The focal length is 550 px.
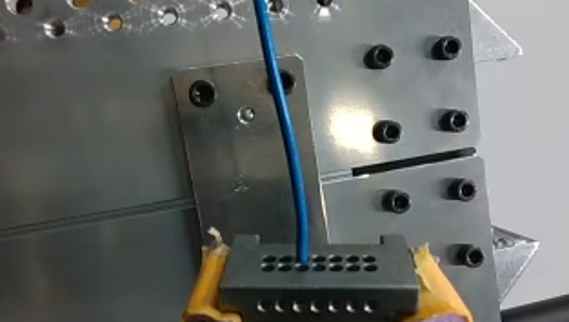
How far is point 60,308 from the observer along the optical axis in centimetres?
20.8

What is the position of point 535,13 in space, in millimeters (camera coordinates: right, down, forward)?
(117, -69, 257)

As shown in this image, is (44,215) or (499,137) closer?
(44,215)

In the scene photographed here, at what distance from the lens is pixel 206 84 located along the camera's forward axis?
204 mm

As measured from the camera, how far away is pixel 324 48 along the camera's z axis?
21.9 centimetres

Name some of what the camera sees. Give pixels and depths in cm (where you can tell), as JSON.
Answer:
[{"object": "blue cable", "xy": [284, 110]}, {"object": "connector", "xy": [320, 284], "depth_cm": 11.1}]

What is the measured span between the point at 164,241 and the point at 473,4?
0.546 feet

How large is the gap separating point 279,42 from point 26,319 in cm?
14.1

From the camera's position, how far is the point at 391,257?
0.394 feet

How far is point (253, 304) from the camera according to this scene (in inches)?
4.43

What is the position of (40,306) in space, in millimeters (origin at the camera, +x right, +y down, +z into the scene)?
(-91, 54, 207)

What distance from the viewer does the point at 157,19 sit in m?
0.208

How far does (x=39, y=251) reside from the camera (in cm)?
20.6

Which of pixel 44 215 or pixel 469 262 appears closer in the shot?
pixel 44 215

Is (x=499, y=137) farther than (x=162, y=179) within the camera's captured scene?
Yes

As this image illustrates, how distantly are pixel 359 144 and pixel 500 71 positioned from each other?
0.284ft

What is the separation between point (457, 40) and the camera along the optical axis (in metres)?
0.223

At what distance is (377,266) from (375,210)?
111mm
